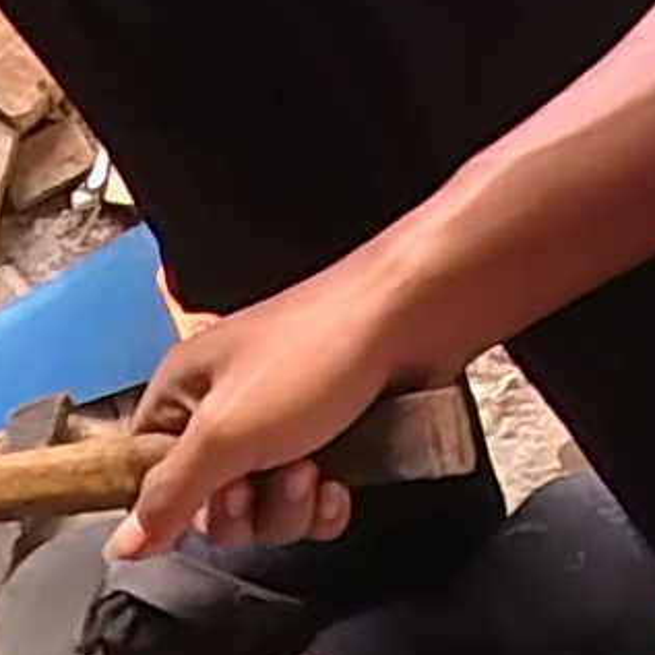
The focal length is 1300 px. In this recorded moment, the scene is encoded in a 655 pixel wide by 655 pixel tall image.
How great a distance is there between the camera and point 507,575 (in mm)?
668

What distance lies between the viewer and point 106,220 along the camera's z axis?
2.784ft

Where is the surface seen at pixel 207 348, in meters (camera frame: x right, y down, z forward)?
(-0.040, 0.007, 0.437)

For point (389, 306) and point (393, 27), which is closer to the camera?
point (389, 306)

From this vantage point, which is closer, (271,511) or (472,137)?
(271,511)

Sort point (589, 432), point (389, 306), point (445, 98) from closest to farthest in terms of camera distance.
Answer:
point (389, 306), point (589, 432), point (445, 98)

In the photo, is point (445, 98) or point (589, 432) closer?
point (589, 432)

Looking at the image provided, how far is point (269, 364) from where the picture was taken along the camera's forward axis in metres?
0.412

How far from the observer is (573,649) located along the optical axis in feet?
2.127

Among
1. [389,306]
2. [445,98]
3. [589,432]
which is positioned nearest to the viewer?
[389,306]

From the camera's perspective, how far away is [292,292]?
43.4 centimetres

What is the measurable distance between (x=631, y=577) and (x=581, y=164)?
28.5cm

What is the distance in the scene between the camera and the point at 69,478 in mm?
474

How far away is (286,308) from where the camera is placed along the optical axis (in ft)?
1.396

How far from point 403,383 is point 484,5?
0.652 ft

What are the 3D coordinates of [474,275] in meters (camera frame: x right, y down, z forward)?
(0.046, -0.017, 0.423)

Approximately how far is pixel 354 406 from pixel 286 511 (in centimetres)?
4.9

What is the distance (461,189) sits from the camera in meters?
0.428

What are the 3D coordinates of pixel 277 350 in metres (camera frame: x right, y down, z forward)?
(-0.016, 0.007, 0.413)

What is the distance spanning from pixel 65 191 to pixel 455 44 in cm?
37.6

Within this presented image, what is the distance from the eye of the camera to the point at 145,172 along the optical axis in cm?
54.9

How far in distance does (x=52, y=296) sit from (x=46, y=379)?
2.14 inches

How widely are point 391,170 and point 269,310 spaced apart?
17.4cm
